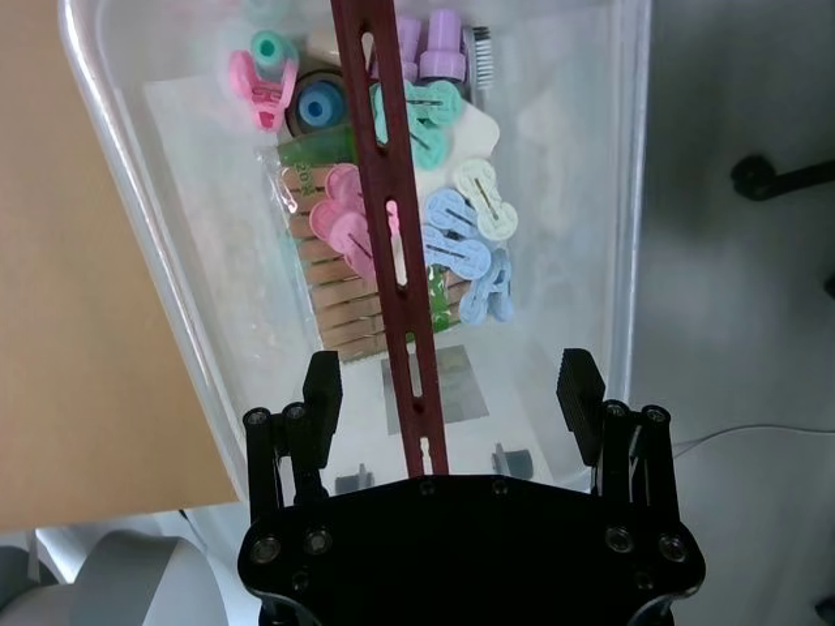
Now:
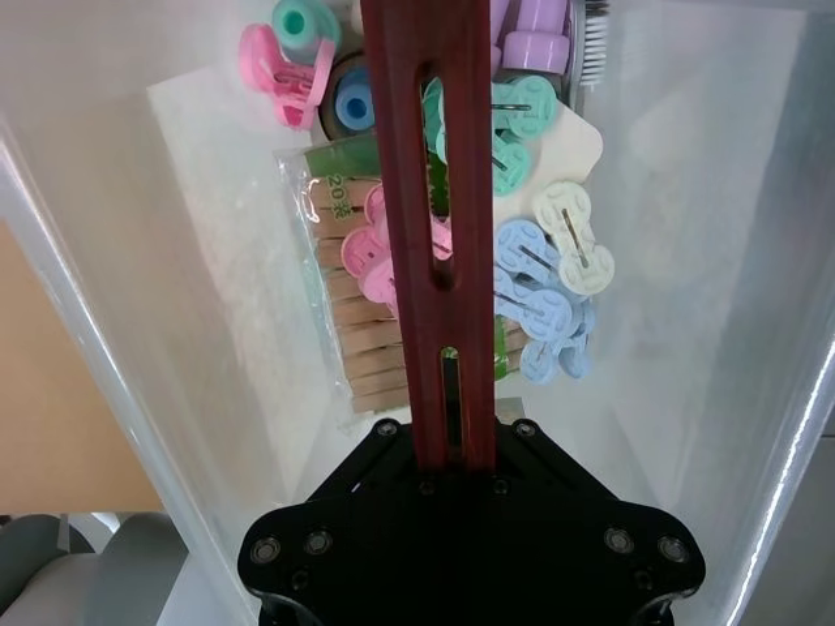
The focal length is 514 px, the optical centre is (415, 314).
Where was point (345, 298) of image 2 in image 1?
[314, 261]
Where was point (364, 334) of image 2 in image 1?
[331, 291]
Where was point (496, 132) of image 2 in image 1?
[418, 119]
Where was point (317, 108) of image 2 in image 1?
[285, 112]
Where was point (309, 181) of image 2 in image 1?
[282, 169]
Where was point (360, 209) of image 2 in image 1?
[322, 189]
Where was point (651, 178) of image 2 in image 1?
[537, 154]
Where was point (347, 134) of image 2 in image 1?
[308, 131]
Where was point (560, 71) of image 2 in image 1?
[461, 78]
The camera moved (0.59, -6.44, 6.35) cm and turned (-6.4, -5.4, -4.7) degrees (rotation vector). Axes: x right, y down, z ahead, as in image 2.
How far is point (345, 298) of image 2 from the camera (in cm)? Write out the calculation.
Same point in image 1: (314, 261)
Lens distortion: small
With the camera's turn undone = (314, 261) rotated by (6.4, 5.4, 4.7) degrees = (369, 197)
Parallax in y = 197 - 298 = -101 px
Pixels from centre = 197 - 314 = -117 px
Depth = (focal length * move down - pixels from centre * move ahead) / parallax = (514 * (-6.44) - (-117) * 6.35) / (-101) = (-3310.16 - (-742.95)) / (-101) = -2567.21 / (-101) = 25.4 cm
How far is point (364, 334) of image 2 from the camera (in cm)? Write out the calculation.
Same point in image 1: (331, 291)
Lens distortion: small
With the camera's turn undone = (331, 291) rotated by (6.4, 5.4, 4.7) degrees = (384, 229)
Parallax in y = 229 - 334 = -105 px
Pixels from centre = 229 - 314 = -85 px
Depth = (focal length * move down - pixels from centre * move ahead) / parallax = (514 * (-6.44) - (-85) * 6.35) / (-105) = (-3310.16 - (-539.75)) / (-105) = -2770.41 / (-105) = 26.4 cm
